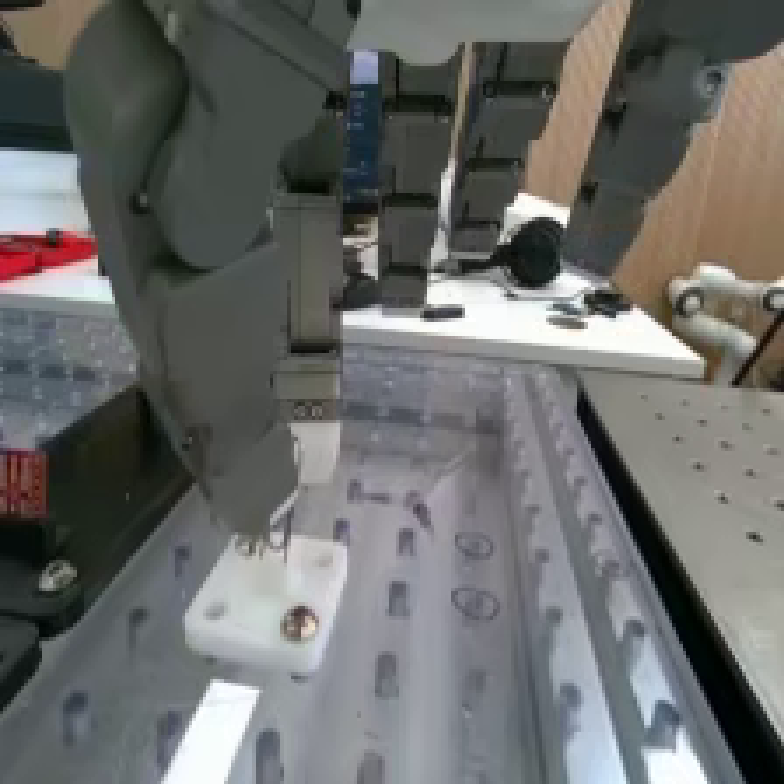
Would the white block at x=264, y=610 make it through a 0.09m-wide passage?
yes
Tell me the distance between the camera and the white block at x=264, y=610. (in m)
0.135m
